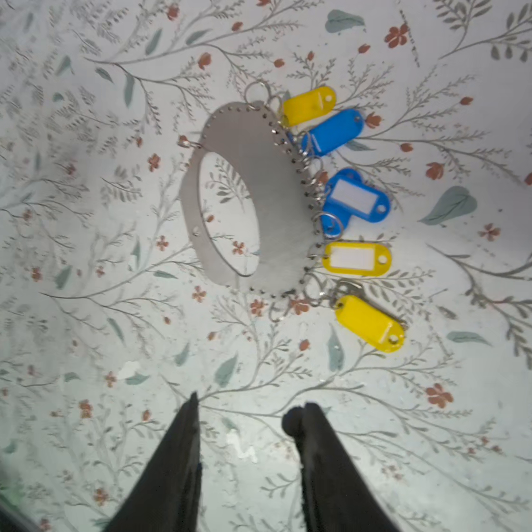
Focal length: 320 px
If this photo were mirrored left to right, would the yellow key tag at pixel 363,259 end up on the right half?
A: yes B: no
B
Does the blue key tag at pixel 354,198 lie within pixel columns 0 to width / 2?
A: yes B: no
B
